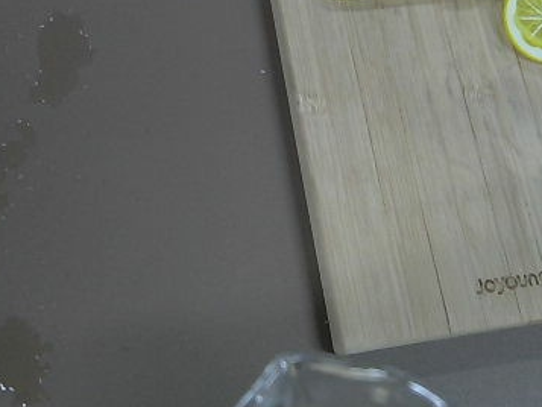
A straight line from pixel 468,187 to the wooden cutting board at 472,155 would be 0.02 m long.
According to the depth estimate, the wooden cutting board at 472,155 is 0.43 m from the camera.
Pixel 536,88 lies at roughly 0.45 m from the camera.
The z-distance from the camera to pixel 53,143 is 0.40 m.
